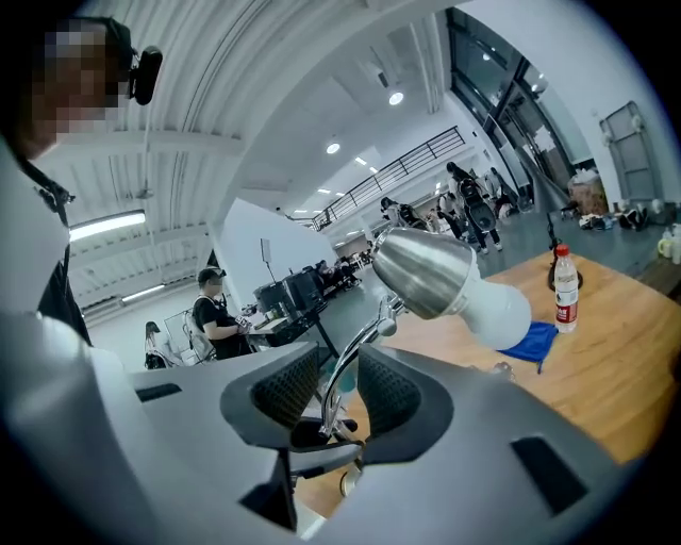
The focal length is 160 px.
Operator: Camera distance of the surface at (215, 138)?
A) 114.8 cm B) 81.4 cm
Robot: A) 114.8 cm
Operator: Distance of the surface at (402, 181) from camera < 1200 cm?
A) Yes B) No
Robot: A) Yes
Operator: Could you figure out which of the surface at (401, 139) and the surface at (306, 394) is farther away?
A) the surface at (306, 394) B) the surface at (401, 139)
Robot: B) the surface at (401, 139)
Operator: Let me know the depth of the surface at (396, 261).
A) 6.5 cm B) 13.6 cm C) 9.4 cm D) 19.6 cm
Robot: C) 9.4 cm
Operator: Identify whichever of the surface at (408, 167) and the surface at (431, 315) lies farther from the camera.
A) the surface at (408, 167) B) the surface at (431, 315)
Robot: A) the surface at (408, 167)
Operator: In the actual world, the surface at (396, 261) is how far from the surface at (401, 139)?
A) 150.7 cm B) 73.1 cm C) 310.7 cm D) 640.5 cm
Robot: D) 640.5 cm
